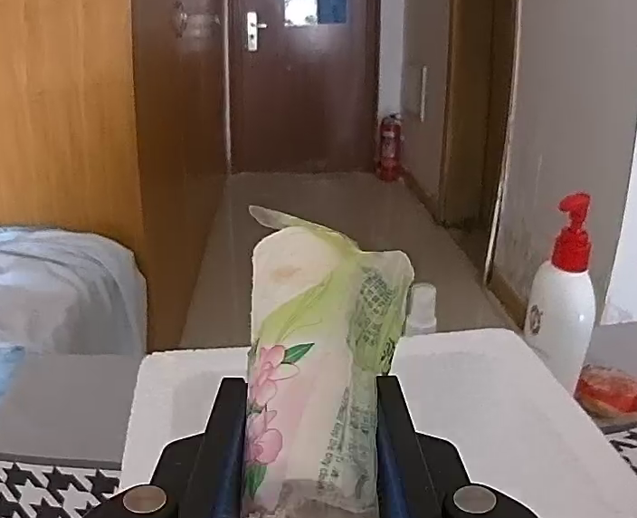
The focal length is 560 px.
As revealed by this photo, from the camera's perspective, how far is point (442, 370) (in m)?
0.252

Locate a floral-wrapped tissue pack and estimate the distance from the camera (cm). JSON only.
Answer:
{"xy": [318, 389], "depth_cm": 10.3}

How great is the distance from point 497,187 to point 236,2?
2.235 m

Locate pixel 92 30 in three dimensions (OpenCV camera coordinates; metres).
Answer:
(-0.531, -0.537, 1.158)

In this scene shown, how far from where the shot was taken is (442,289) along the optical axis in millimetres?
2291

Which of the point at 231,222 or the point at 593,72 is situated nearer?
the point at 593,72

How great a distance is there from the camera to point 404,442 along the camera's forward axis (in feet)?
0.315

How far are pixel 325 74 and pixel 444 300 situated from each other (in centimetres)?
206.9

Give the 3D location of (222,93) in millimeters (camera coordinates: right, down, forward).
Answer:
(-604, -1036, 3362)

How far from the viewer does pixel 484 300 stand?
86.72 inches

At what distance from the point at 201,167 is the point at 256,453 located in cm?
246.3

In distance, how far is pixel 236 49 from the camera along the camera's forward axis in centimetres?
352.4

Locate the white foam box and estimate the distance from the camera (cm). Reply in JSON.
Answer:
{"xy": [495, 407], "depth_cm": 22.9}

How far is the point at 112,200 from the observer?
52.56 inches

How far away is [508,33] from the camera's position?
6.787ft

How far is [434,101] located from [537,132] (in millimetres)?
1241

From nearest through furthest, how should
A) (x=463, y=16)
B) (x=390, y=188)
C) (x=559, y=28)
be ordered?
(x=559, y=28)
(x=463, y=16)
(x=390, y=188)

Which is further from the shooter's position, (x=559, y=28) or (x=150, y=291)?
(x=559, y=28)

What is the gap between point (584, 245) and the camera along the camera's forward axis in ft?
1.171
